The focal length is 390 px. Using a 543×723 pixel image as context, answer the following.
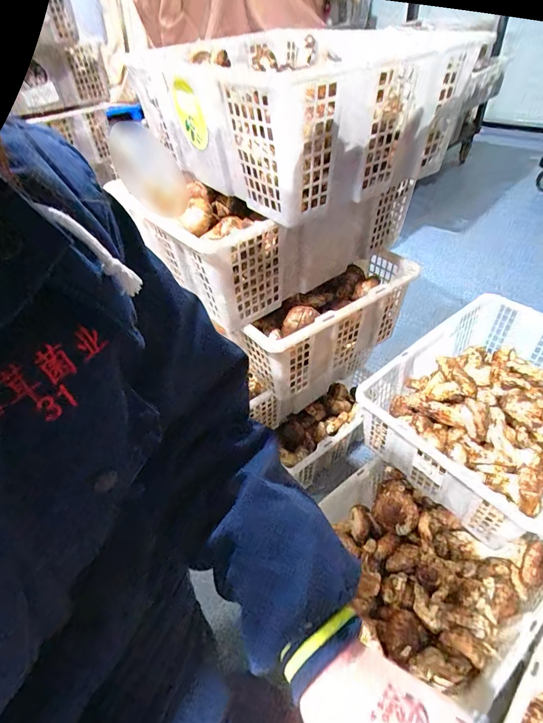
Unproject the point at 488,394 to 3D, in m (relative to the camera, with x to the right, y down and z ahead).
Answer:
(0.461, 0.071, 0.823)

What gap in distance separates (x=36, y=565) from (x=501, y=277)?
196.5 centimetres

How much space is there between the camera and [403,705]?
0.25 meters

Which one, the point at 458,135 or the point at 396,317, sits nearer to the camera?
the point at 396,317

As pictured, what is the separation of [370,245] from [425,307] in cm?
77.8

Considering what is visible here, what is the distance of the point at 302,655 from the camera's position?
0.889 feet

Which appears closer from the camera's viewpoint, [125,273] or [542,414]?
[125,273]

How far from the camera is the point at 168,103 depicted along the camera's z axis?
1.905 ft

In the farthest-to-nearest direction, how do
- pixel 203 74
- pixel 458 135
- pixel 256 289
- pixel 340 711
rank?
pixel 458 135 → pixel 256 289 → pixel 203 74 → pixel 340 711

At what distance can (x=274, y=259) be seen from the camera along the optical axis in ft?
1.89

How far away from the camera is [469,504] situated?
2.071ft

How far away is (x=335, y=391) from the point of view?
918 mm

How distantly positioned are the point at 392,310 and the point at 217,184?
1.285 ft

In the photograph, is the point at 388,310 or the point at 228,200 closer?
the point at 228,200

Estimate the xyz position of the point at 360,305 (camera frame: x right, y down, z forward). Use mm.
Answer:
(147, -93, 645)

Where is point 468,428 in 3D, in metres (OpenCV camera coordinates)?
(0.353, 0.121, 0.696)

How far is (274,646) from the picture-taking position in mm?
280

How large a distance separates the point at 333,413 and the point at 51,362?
788mm

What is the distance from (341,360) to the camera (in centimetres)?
74.9

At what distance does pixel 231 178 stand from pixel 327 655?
55.2cm

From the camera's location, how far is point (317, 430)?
0.89 meters

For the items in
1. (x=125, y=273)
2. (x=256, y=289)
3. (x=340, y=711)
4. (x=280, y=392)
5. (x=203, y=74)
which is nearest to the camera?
(x=125, y=273)

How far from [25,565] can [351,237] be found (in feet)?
2.40
